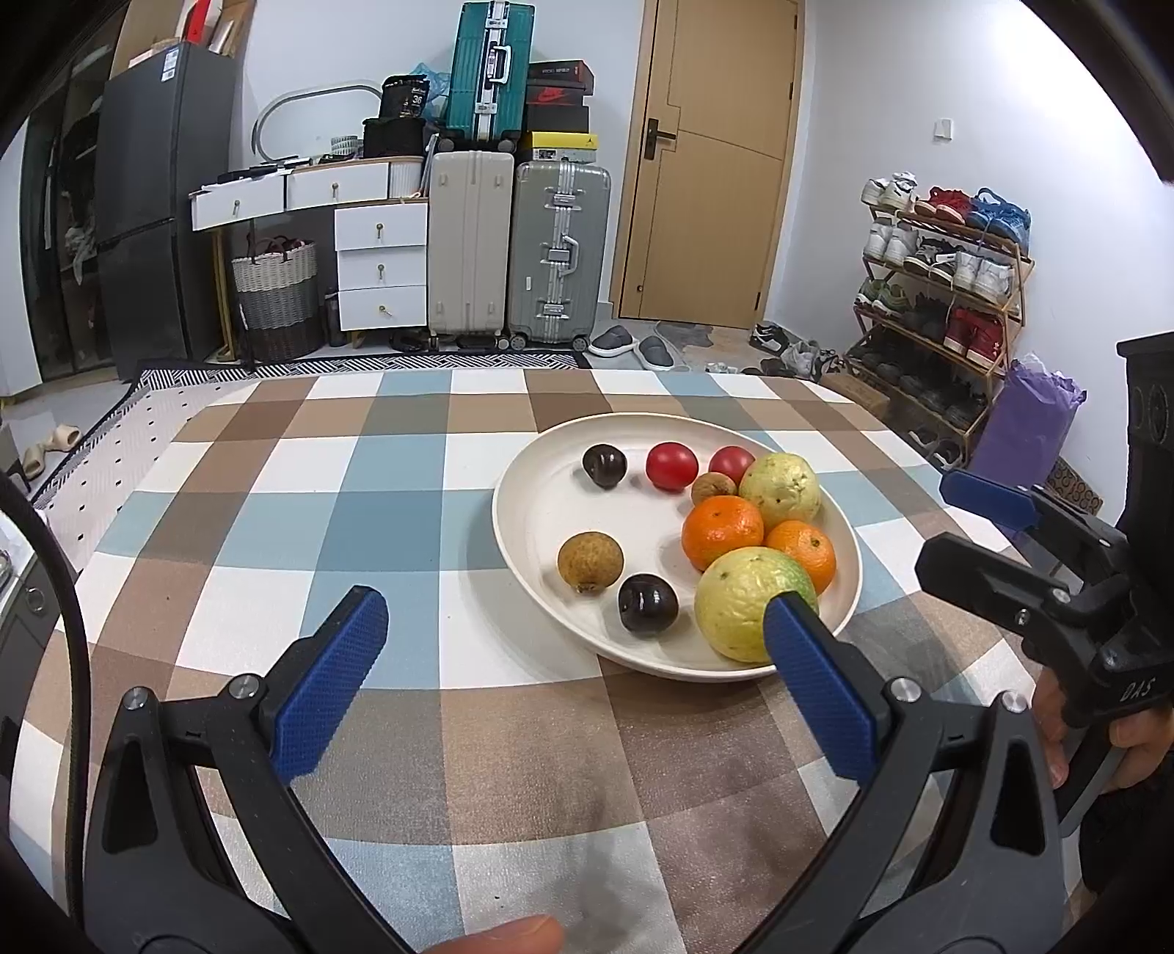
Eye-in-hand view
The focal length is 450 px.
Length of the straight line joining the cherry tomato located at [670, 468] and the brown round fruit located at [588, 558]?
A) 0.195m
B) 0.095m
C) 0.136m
B
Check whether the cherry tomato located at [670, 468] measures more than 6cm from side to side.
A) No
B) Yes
A
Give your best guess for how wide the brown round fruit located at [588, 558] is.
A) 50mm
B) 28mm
B
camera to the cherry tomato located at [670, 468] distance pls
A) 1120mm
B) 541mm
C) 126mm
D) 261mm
D
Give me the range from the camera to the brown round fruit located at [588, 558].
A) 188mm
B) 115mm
A
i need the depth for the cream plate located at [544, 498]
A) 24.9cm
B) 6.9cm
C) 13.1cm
A
